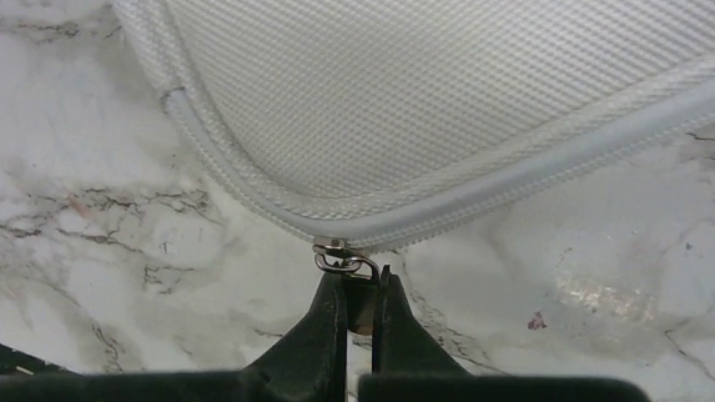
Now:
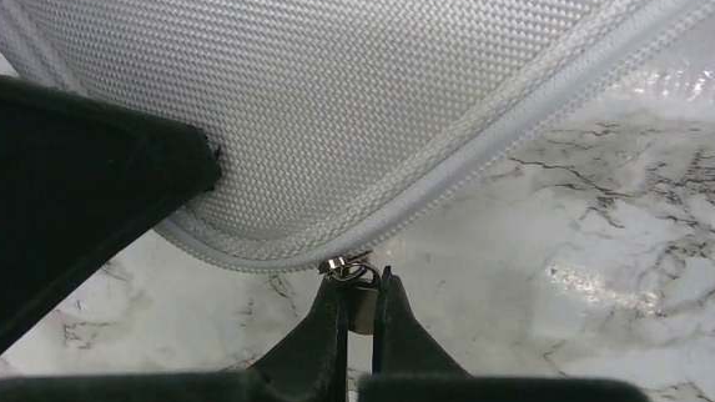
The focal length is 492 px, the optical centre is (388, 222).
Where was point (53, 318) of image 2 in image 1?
[134, 259]
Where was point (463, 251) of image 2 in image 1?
[596, 219]
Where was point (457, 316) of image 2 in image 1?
[580, 286]
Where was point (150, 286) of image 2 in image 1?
[248, 233]
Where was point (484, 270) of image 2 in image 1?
[616, 240]
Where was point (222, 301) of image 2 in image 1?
hidden
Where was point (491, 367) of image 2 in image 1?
[607, 341]
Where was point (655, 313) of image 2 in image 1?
out of view
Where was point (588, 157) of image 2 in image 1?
out of view
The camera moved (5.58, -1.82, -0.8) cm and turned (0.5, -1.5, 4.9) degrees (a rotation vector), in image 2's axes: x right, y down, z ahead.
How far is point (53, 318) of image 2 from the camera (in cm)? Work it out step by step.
In image 1: (134, 259)
Lens distortion: small
Without the rotation = (134, 259) rotated by (-0.5, 1.5, -4.9) degrees = (154, 284)
Parallax in x = 154 - 53 = 101 px
Pixels from centre = 154 - 388 = -234 px
Depth = (focal length · move right - pixels from centre · move ahead) / parallax = (492 · 5.58 - (-234) · (-0.8)) / 101 = (2745.36 - 187.2) / 101 = 2558.16 / 101 = 25.3 cm
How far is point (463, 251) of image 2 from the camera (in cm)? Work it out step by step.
In image 1: (596, 219)
Lens distortion: small
Without the rotation = (596, 219) rotated by (-0.5, 1.5, -4.9) degrees = (610, 205)
Parallax in x = 610 - 463 = 147 px
Pixels from centre = 610 - 388 = 222 px
Depth = (focal length · move right - pixels from centre · move ahead) / parallax = (492 · 5.58 - 222 · (-0.8)) / 147 = (2745.36 - (-177.6)) / 147 = 2922.96 / 147 = 19.9 cm
